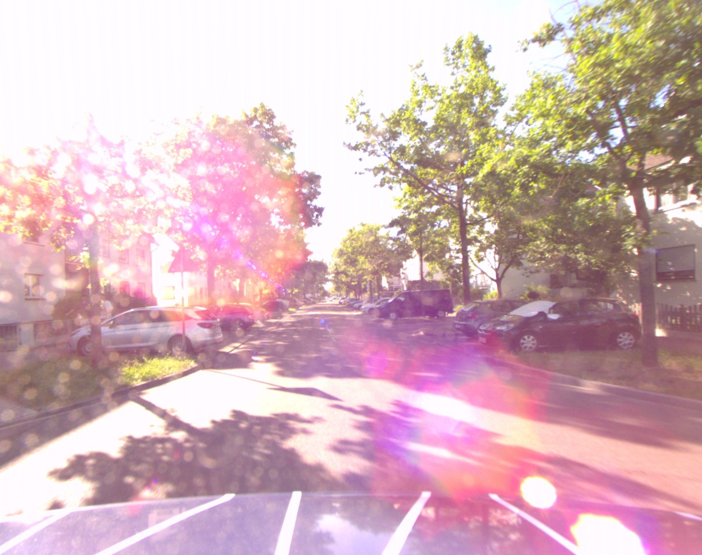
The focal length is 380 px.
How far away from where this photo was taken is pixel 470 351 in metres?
12.5

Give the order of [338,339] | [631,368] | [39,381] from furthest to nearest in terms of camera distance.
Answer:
[338,339] → [631,368] → [39,381]

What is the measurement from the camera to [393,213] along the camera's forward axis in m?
23.4

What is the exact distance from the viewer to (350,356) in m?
10.8

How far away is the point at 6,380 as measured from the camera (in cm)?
673

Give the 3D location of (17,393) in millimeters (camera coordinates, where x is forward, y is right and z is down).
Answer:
(6149, -6198, 2130)

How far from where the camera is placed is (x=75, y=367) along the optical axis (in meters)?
8.47

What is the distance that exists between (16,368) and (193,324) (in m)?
4.51

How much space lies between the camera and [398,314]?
84.4 feet

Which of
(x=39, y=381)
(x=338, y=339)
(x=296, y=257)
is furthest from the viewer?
(x=296, y=257)

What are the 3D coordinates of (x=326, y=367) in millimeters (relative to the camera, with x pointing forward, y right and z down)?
(9155, -662, 2173)

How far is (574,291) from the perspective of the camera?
94.9 feet

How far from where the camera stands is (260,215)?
2379cm

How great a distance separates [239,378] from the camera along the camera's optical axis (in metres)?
8.03

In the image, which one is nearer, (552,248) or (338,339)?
(338,339)

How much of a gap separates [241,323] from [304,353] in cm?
877

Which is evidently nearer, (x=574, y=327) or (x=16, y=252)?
(x=574, y=327)

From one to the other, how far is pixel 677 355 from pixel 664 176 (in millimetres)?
5212

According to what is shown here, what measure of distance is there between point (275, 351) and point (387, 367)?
458 centimetres

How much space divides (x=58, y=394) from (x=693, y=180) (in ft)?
39.8

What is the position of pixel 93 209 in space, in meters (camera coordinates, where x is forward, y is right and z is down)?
(7.81, -5.72, -1.51)

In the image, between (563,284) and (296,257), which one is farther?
(296,257)

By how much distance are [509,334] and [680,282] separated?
31.5 ft
